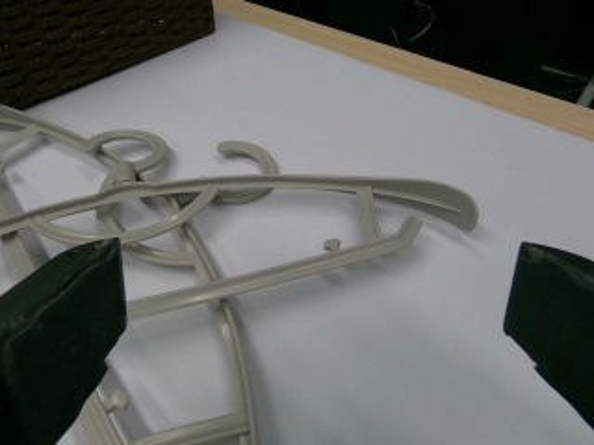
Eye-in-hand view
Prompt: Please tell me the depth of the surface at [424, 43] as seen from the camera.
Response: 1587 millimetres

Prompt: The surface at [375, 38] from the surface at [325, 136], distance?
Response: 1265 millimetres

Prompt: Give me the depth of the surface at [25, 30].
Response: 344 millimetres

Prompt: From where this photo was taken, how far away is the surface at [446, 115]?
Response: 364 millimetres

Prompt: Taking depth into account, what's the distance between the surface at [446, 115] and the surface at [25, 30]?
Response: 383 millimetres

